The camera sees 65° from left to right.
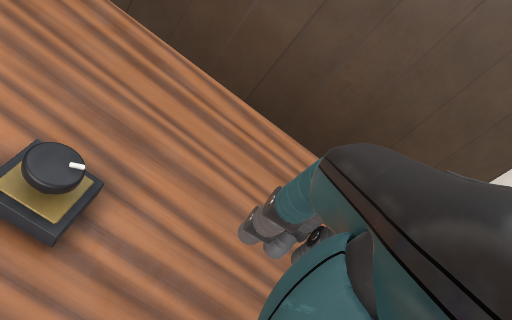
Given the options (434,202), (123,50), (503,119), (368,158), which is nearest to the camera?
(434,202)

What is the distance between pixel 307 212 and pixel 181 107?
0.56 metres

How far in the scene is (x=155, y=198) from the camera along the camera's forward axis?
0.54 meters

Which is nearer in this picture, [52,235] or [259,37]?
[52,235]

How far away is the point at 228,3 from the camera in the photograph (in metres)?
1.66

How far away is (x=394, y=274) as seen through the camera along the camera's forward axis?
71 millimetres

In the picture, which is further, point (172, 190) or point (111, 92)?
point (111, 92)

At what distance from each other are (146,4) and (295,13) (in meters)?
0.66

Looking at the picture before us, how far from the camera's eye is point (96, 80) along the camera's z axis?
2.010 ft

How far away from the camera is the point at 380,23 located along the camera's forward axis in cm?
156.3

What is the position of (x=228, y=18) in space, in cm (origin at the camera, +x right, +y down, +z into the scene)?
(-11.7, -60.0, 169.8)

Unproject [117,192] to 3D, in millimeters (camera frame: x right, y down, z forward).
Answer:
(-178, 42, 513)

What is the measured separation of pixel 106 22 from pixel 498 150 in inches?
66.48

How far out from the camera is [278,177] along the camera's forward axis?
28.66 inches

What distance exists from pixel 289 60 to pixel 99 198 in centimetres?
137.7

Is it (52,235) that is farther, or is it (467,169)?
(467,169)

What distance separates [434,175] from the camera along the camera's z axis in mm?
93

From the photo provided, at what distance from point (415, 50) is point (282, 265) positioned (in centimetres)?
129.6

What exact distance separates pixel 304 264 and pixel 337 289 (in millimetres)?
11

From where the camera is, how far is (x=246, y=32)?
5.624ft

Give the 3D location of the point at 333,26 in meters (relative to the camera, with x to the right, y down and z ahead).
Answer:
(0.312, -0.538, 1.613)

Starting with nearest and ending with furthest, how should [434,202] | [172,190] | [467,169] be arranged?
[434,202] → [172,190] → [467,169]

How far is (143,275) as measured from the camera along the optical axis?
0.47m
